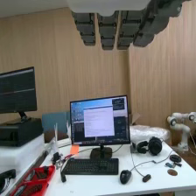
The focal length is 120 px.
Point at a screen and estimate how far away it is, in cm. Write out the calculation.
Position in the image: (99, 122)
Opposite edges: (70, 123), (128, 119)
Size in the image = √((128 - 70)² + (123 - 119)²) = 58 px
Real size ≈ 53.1 cm
Depth = focal length × real size / size in the image = 120 × 53.1 / 58 = 109.9 cm
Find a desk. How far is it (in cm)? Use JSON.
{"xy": [87, 181], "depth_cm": 82.3}
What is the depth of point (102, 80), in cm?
273.9
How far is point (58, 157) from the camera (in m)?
1.078
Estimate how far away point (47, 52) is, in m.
2.702
